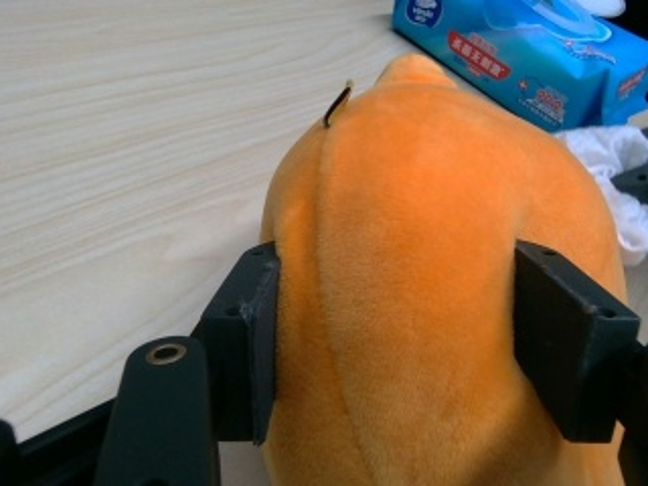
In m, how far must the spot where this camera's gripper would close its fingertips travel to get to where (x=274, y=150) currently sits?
0.150

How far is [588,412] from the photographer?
6.8 cm

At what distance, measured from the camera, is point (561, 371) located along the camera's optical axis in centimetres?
7.0

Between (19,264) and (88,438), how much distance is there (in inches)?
5.24

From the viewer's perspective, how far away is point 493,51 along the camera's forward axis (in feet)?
1.065

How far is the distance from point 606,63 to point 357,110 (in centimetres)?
28.2

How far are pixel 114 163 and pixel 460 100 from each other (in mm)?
169

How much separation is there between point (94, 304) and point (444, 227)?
136mm

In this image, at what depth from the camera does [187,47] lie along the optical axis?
29.3cm

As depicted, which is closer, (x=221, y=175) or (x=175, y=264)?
(x=175, y=264)

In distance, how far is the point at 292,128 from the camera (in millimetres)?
260

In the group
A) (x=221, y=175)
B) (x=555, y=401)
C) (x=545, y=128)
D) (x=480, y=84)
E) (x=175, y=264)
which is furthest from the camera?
(x=480, y=84)

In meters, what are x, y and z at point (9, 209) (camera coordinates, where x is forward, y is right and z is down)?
(0.184, -0.125, -0.013)

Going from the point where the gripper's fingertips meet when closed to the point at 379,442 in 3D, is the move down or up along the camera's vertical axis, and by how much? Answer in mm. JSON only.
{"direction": "down", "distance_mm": 27}

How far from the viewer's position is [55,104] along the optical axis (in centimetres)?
23.1

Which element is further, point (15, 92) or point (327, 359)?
point (15, 92)

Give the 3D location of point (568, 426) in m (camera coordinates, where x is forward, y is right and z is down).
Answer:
(0.069, 0.040, 0.030)

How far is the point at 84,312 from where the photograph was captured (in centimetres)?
16.2

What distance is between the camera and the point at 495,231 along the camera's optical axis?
85mm

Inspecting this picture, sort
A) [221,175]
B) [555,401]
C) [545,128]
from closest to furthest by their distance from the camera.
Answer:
[555,401] < [221,175] < [545,128]

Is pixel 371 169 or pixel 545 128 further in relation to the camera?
pixel 545 128

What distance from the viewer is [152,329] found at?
0.534 ft

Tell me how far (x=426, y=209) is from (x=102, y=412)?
0.202ft

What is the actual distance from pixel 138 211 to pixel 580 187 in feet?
0.559

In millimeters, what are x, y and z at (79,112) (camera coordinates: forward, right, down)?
(230, -122, -66)

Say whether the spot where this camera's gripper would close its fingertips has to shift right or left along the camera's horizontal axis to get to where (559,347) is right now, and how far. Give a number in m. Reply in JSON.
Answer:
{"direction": "right", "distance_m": 0.021}

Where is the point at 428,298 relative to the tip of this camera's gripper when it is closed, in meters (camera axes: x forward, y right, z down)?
(-0.033, 0.000, 0.003)
